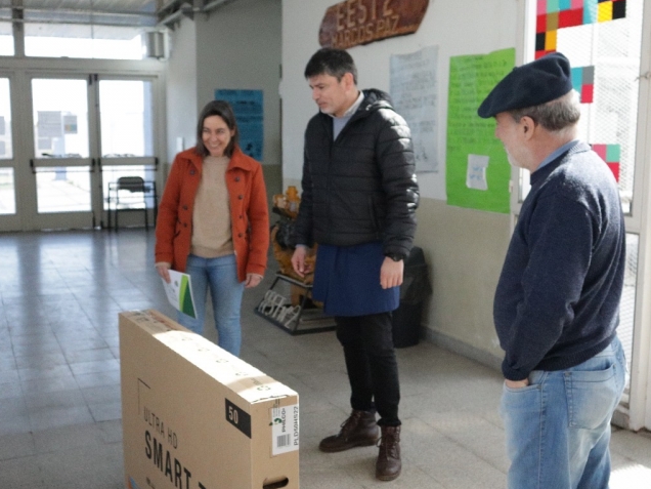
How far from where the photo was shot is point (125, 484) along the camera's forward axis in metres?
2.81

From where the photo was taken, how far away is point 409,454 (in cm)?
311

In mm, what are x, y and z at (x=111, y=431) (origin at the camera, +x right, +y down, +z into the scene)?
(-953, 829, 3428)

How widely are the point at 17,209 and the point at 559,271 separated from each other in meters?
10.3

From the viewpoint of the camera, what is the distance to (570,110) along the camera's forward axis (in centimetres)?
163

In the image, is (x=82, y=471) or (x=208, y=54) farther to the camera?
(x=208, y=54)

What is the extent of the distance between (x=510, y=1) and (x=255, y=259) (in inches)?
78.7

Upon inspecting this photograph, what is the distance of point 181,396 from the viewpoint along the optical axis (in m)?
2.16

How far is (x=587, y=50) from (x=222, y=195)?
1827 mm

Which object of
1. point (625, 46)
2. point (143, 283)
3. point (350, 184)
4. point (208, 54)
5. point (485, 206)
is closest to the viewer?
point (350, 184)

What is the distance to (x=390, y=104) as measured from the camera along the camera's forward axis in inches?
116

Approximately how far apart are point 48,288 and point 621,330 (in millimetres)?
4965

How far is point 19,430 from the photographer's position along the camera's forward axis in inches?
135

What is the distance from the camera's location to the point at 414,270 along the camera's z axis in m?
4.74

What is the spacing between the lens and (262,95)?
30.6 feet

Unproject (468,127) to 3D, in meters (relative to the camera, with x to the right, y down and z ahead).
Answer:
(0.82, -0.67, 4.40)

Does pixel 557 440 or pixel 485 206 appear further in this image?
pixel 485 206

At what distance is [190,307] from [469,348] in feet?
7.00

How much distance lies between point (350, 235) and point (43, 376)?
2.30 metres

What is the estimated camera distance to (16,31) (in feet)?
33.8

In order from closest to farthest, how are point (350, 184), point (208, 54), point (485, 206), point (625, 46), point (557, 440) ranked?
point (557, 440), point (350, 184), point (625, 46), point (485, 206), point (208, 54)

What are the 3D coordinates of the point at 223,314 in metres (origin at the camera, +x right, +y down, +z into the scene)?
(-0.44, 0.30, 3.34)

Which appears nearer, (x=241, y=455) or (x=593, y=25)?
(x=241, y=455)
